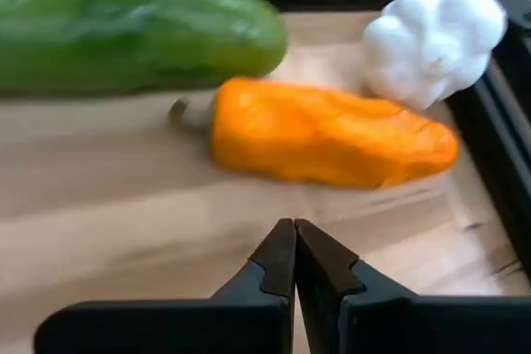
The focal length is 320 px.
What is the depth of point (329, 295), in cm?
6.6
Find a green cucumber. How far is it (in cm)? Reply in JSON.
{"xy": [110, 44], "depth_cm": 11.9}
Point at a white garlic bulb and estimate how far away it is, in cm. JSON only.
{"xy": [435, 44], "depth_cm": 14.3}
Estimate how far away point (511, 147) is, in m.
0.162
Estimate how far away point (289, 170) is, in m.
0.134
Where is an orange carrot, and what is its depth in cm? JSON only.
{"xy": [331, 147], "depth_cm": 12.8}
